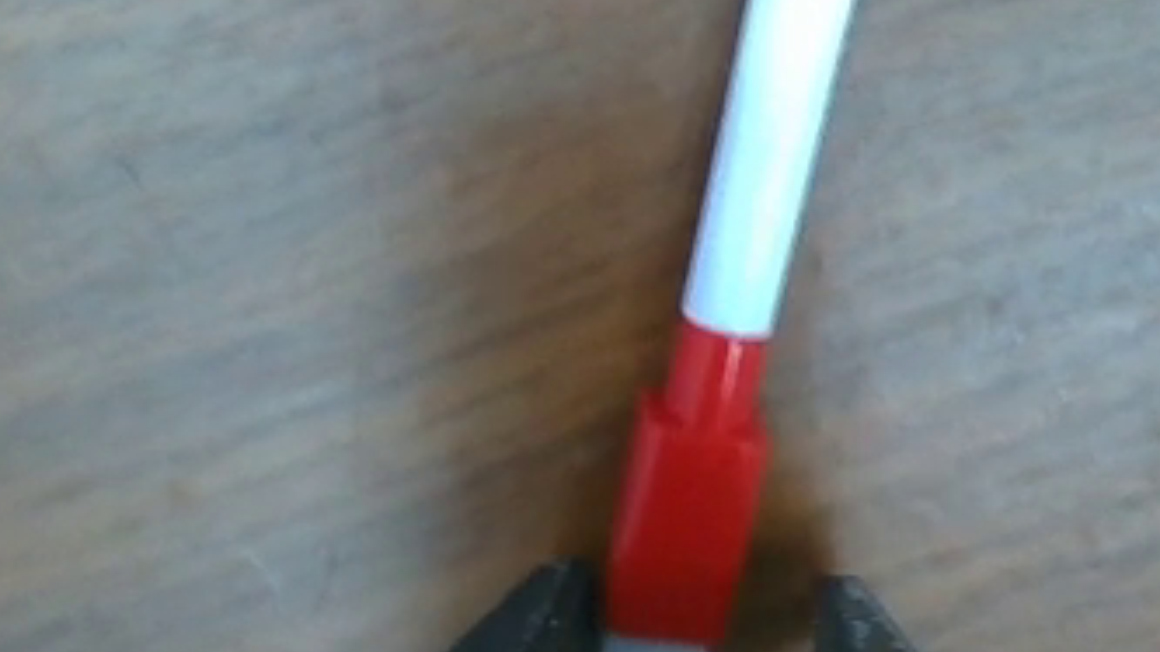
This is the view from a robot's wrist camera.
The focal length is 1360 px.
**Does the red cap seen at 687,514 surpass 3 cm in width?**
No.

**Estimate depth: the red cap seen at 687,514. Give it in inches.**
5.4 in.

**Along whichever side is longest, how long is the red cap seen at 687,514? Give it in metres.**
0.033 m.

